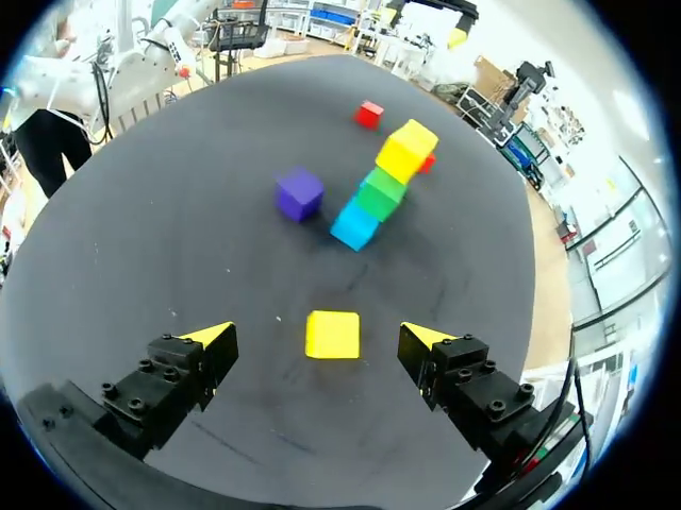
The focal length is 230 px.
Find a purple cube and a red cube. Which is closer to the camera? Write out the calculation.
Purple cube: pixel (299, 193), depth ≈ 17.7 cm
Red cube: pixel (370, 112), depth ≈ 28.2 cm
Comparison: 17.7 < 28.2
Closer to the camera: purple cube
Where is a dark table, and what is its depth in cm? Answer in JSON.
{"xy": [160, 234], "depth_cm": 16.1}
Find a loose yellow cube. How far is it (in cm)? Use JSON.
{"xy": [331, 333], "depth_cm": 13.6}
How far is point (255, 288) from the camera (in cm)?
16.6
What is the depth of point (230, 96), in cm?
27.0
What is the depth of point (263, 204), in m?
0.200
